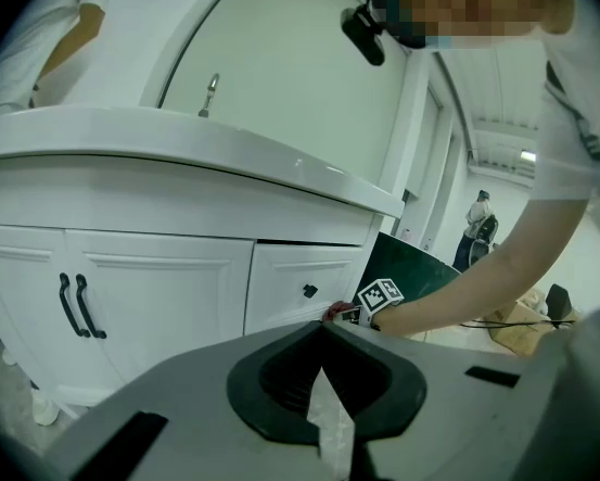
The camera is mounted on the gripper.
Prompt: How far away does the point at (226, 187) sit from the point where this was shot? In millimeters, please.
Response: About 206 mm.

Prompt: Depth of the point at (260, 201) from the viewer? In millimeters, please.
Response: About 239 mm.

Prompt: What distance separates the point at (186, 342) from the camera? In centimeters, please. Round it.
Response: About 25 cm.

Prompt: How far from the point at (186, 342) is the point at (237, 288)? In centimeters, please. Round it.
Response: About 15 cm.

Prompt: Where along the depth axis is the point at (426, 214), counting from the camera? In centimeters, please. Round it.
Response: About 176 cm.

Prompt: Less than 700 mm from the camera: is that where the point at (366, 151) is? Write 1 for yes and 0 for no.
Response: 0

